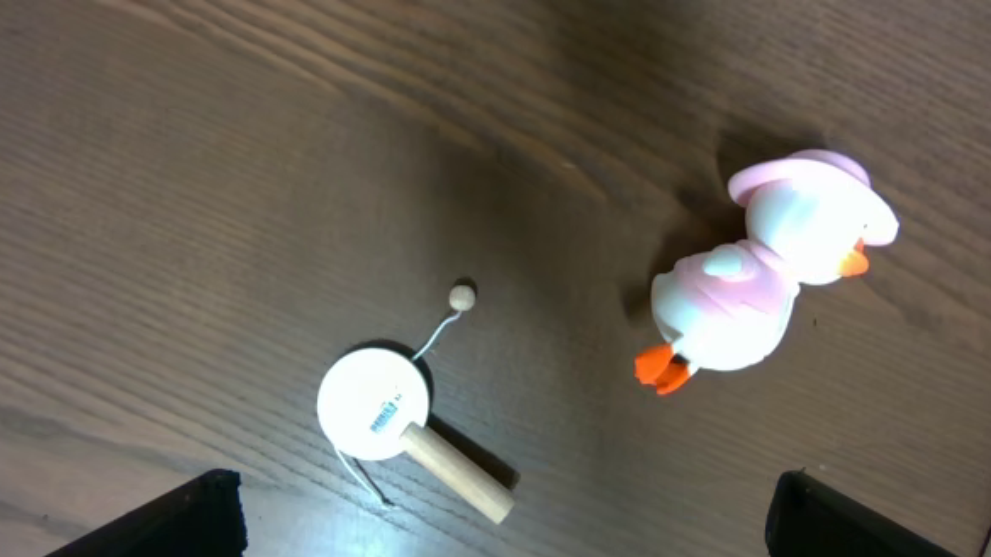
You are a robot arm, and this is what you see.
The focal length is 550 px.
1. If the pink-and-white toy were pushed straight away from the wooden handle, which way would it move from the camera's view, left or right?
right
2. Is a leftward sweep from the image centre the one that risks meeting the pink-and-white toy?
no
